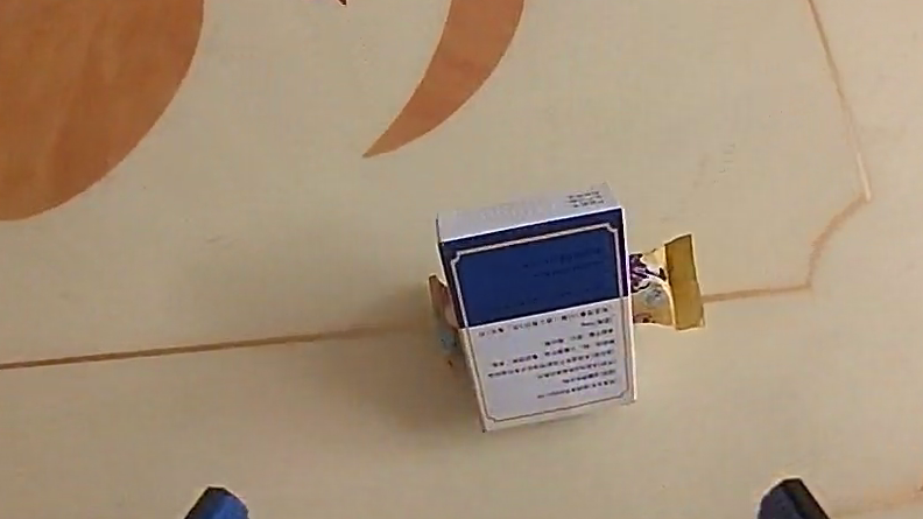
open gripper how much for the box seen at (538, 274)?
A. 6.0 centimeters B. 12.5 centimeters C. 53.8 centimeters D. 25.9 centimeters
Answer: A. 6.0 centimeters
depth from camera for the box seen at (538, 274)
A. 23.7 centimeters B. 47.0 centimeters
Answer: A. 23.7 centimeters
